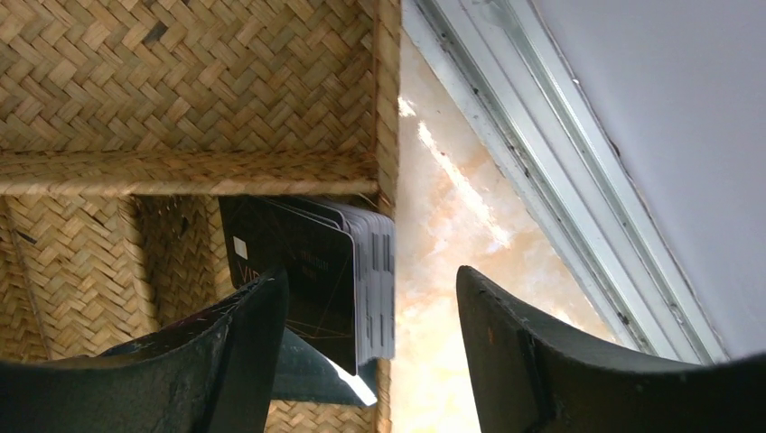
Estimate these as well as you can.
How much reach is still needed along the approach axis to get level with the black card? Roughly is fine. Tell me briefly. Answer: The approach depth from the fingertips to the black card is about 0.01 meters.
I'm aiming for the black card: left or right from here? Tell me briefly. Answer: To grasp the black card, the jaws have to slide left.
